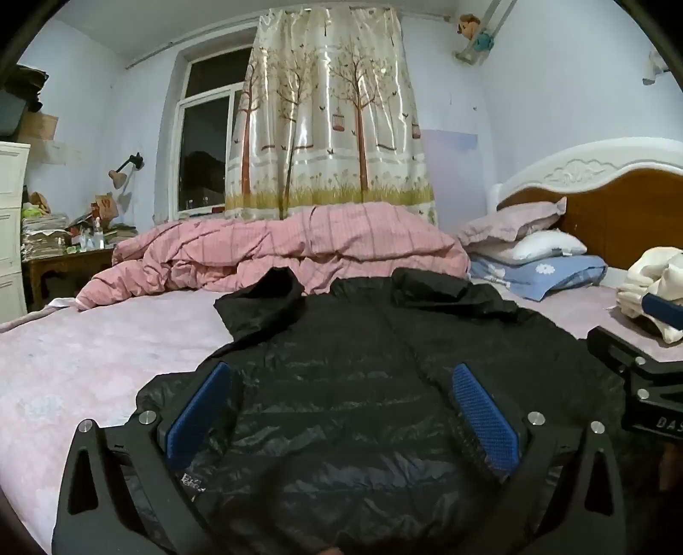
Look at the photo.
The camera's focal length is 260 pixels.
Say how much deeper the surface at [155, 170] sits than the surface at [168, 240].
About 54.0 cm.
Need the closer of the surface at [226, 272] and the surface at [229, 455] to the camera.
The surface at [229, 455].
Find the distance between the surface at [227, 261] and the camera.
About 81.9 cm.
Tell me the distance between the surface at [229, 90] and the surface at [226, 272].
About 156.2 cm.
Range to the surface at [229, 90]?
About 141.0 cm.
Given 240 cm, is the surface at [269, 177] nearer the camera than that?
Yes.
